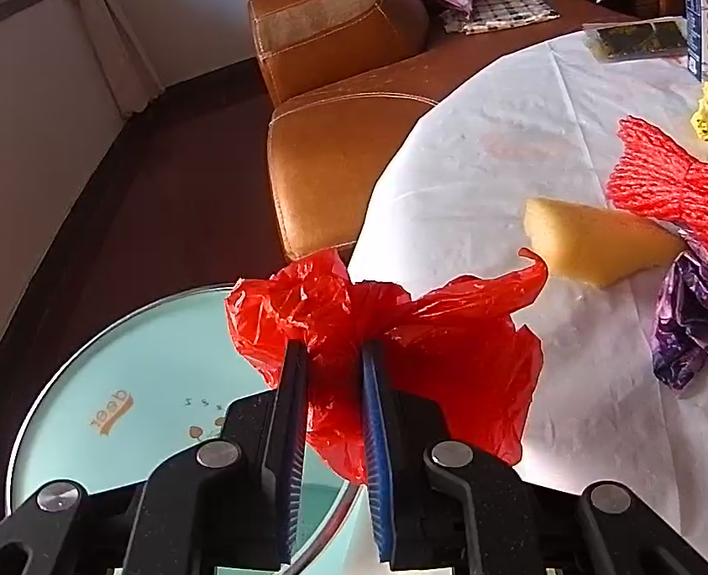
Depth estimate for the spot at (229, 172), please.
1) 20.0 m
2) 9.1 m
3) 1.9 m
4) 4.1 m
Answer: 3
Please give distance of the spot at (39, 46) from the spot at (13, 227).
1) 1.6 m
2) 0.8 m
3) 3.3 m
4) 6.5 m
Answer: 2
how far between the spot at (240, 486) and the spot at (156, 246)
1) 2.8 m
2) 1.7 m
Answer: 2
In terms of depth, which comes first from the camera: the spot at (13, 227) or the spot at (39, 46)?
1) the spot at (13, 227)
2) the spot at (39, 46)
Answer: 1
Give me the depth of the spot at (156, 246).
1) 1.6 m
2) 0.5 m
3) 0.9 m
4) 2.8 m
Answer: 1
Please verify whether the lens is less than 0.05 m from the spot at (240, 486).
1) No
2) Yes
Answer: 1
